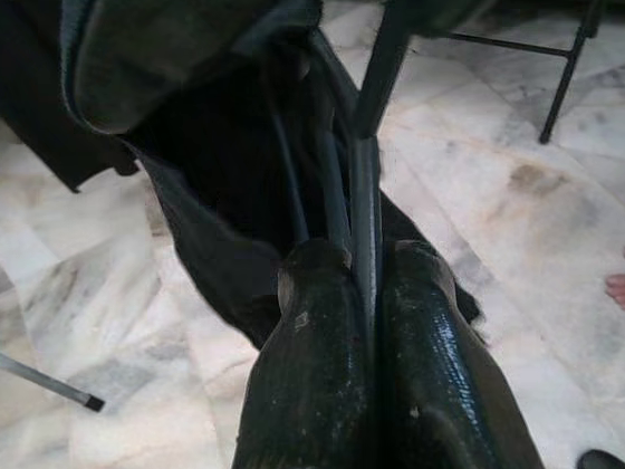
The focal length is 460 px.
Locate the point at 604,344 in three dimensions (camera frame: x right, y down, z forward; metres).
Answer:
(0.514, 0.194, 0.775)

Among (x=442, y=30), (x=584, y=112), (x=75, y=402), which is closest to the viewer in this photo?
(x=442, y=30)

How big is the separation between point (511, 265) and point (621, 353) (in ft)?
0.78

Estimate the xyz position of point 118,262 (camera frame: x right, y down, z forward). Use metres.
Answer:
(-0.458, 0.068, 1.090)

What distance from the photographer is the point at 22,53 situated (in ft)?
2.75

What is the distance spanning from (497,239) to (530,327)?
7.74 inches

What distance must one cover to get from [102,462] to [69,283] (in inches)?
17.10

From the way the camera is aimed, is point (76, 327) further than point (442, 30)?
Yes

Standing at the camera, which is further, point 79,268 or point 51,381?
point 79,268

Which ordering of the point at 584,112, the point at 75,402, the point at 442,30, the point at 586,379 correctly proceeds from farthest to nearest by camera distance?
the point at 584,112, the point at 75,402, the point at 586,379, the point at 442,30

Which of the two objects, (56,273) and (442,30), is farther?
(56,273)

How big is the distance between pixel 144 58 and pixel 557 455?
82.1cm

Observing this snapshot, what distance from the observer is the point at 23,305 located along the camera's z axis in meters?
1.07

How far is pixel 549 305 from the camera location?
2.732 ft

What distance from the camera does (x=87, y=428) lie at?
2.878 ft

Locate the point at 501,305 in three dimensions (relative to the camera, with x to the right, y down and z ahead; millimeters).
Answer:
(361, 135, 850)

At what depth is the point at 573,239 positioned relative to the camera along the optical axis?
89.7 centimetres

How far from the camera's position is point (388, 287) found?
0.07 metres

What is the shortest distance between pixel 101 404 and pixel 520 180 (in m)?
0.99

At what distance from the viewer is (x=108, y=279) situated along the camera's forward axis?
1067mm

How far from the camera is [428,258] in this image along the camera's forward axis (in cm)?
8.0

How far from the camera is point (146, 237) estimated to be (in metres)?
1.12

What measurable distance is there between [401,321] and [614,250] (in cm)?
99.2
